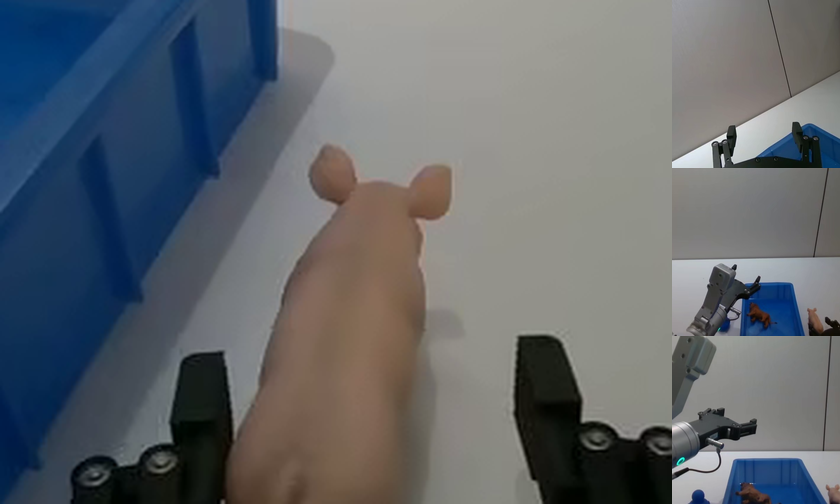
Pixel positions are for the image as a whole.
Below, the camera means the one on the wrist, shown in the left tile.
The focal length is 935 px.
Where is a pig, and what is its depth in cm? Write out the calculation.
Position in the image: (336, 365)
Endpoints: (266, 353), (416, 375)
Size in the image = √((416 - 266)² + (375 - 353)²) = 152 px
True size ≈ 2.7 cm
Distance from the camera = focal length · true size / size in the image = 935 · 2.7 / 152 = 16.6 cm
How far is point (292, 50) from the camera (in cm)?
30.9
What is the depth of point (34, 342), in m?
0.184
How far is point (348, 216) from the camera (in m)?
0.191
